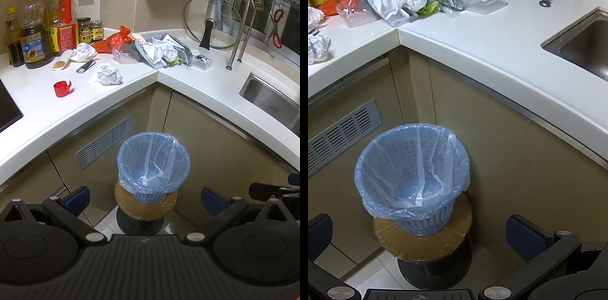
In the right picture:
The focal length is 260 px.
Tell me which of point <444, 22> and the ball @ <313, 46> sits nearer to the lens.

ball @ <313, 46>

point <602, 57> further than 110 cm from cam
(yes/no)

No.

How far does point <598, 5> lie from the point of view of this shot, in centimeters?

58.1

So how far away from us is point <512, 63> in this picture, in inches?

14.6

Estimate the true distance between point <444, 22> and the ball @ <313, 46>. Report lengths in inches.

9.7

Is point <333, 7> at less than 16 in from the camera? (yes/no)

No.

